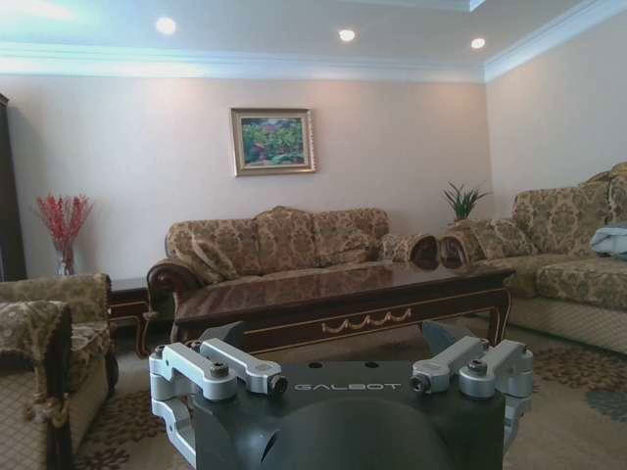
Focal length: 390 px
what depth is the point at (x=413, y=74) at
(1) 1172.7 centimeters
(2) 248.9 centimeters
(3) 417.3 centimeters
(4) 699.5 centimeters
(3)
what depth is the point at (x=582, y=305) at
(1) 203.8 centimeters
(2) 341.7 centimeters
(1)
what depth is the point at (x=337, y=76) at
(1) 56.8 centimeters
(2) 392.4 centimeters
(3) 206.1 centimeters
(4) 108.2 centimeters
(2)
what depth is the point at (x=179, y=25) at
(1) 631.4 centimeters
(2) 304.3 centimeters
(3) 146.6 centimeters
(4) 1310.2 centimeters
(2)
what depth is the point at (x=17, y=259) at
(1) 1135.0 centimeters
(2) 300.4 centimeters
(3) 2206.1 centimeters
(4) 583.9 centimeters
(2)
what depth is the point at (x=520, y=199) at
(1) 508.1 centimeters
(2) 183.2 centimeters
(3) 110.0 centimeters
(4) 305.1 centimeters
(4)
